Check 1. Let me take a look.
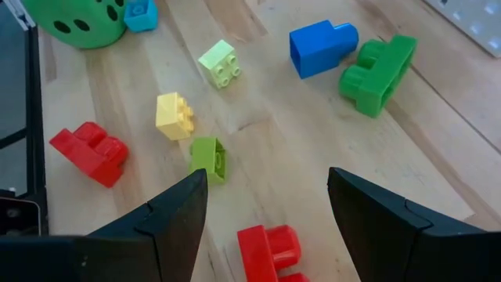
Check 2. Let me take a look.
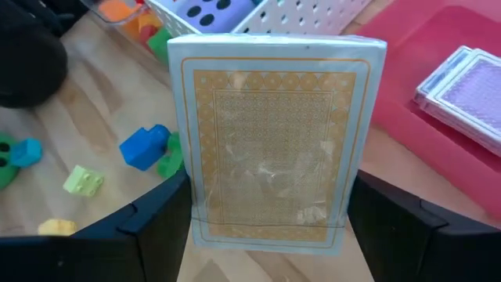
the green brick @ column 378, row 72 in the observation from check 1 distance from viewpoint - 20 cm
